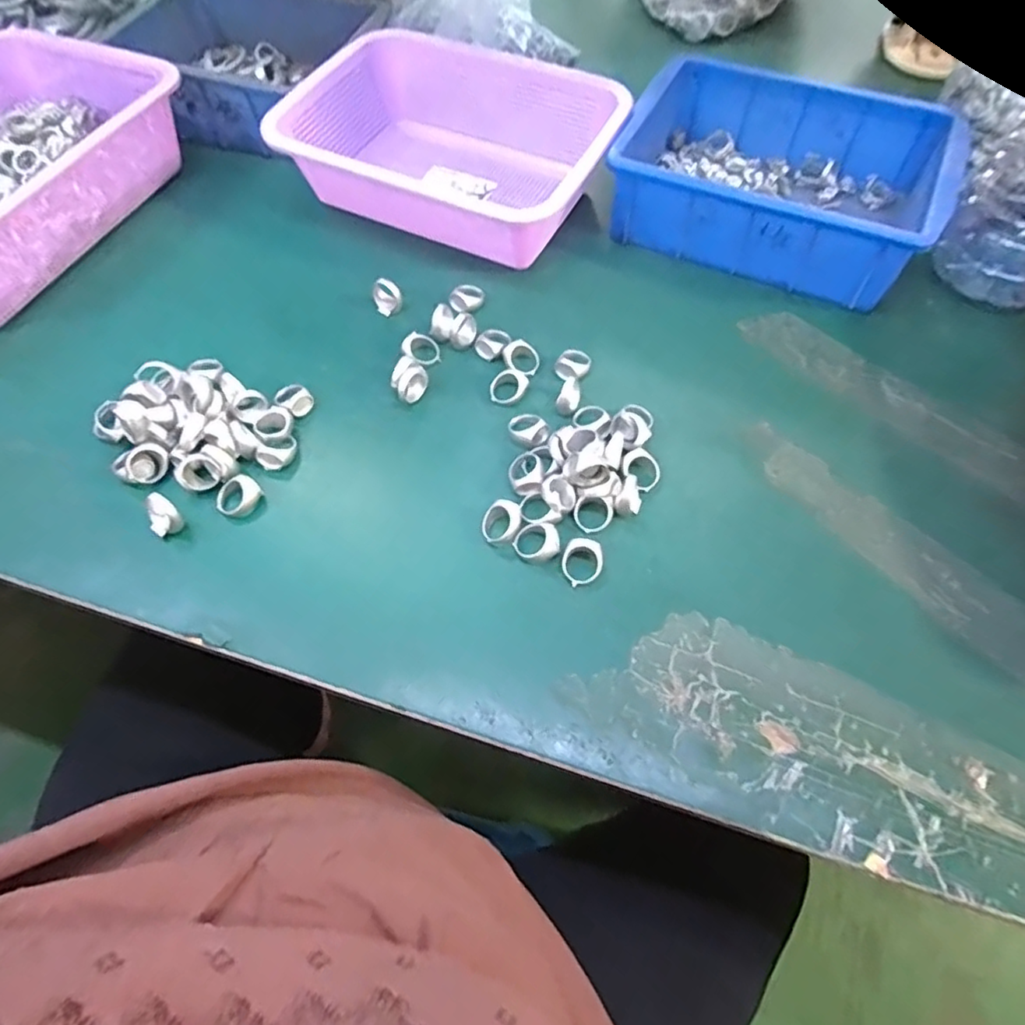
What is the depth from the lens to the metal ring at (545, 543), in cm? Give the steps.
Edges: (512, 542), (560, 542)
Actual size across the line of sight: about 3.0 cm
Size in the image = 560 - 512 = 48 px
Focal length: about 610 px
Depth = focal length * actual size / size in the image = 610 * 3.0 / 48 = 38.1 cm
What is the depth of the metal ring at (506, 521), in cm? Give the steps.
Edges: (501, 499), (501, 545)
Actual size across the line of sight: about 2.9 cm
Size in the image = 545 - 499 = 46 px
Depth = focal length * actual size / size in the image = 610 * 2.9 / 46 = 38.5 cm
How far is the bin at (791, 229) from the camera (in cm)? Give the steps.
Edges: (615, 139), (948, 223)
Actual size across the line of sight: about 28.3 cm
Size in the image = sqrt((948 - 615)^2 + (223 - 139)^2) = 343 px
Depth = focal length * actual size / size in the image = 610 * 28.3 / 343 = 50.3 cm
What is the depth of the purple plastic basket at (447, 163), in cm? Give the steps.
Edges: (290, 91), (584, 191)
Actual size across the line of sight: about 26.8 cm
Size in the image = sqrt((584 - 290)^2 + (191 - 91)^2) = 311 px
Depth = focal length * actual size / size in the image = 610 * 26.8 / 311 = 52.6 cm
